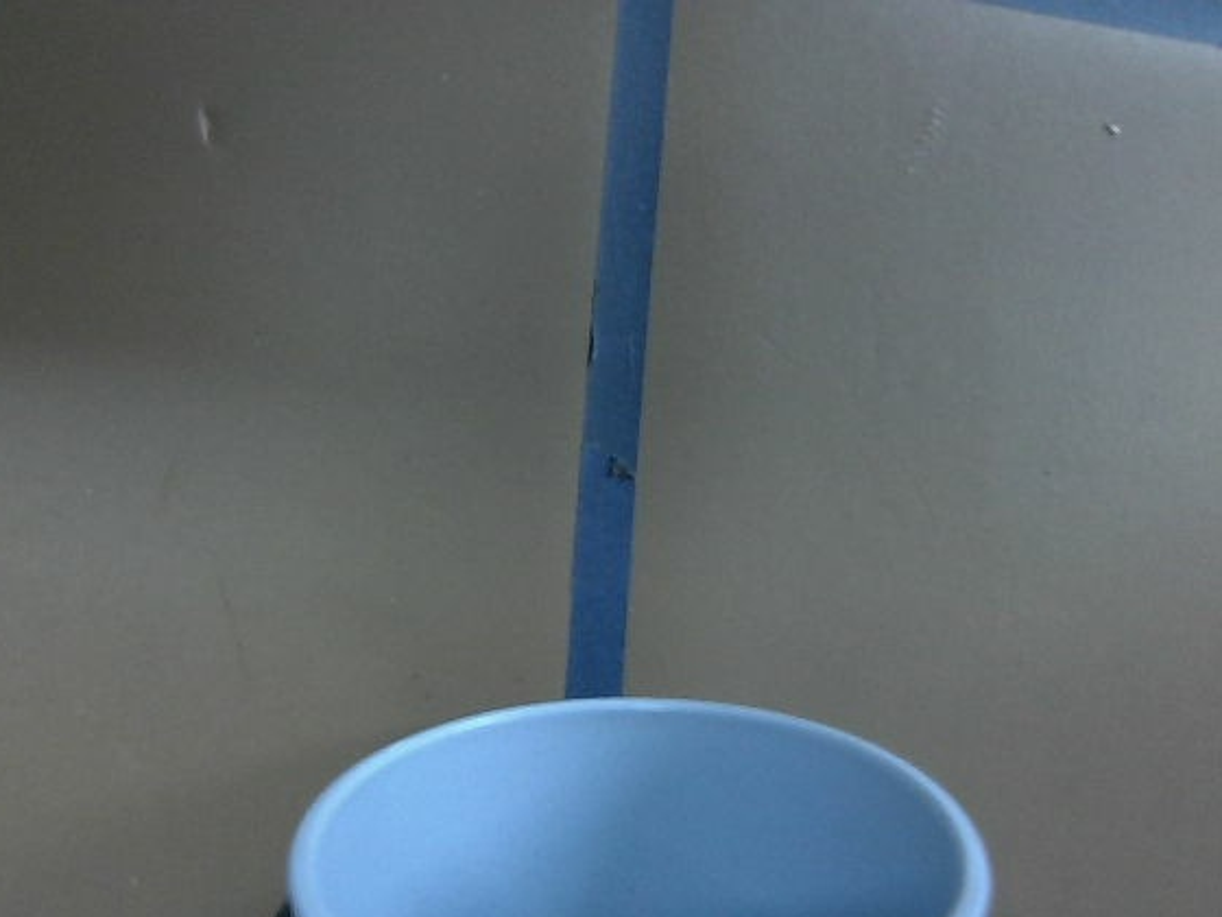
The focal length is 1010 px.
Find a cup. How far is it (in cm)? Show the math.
Position in the image: (585, 872)
Edge pixels: (291, 873), (989, 873)
Apparent size = 989 - 291 = 698 px
Physical size ≈ 9.1 cm
Depth = focal length * physical size / apparent size = 1010 * 9.1 / 698 = 13.2 cm
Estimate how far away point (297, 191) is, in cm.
17.3
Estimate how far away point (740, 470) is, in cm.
18.1
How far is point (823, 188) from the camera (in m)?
0.186
